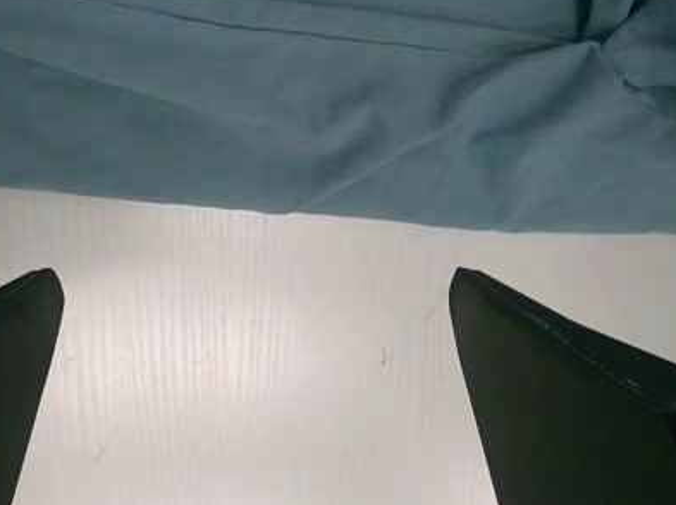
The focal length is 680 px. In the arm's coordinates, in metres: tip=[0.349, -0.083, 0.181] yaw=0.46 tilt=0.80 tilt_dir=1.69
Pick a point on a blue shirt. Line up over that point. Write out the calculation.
Blue shirt: pixel (222, 42)
Where the gripper would land: (141, 195)
Error right in the picture ≈ 0.036 m
Error up in the picture ≈ 0.067 m
Picture right, in the arm's axes = (cos(yaw), sin(yaw)) = (cos(0.46), sin(0.46)) = (0.896, 0.444)
Picture up, in the arm's axes = (-sin(yaw), cos(yaw)) = (-0.444, 0.896)
Move = error right · picture right + error up · picture up = 0.036 · (0.896, 0.444) + 0.067 · (-0.444, 0.896) = (0.003, 0.076) m
Goal = tip + move = (0.349, -0.083) + (0.003, 0.076) = (0.352, -0.007) m
Length of the move = √(0.003² + 0.076²) = 0.076 m
Lined up to begin with (within 0.02 m)? 0.076 ≥ 0.02, so no
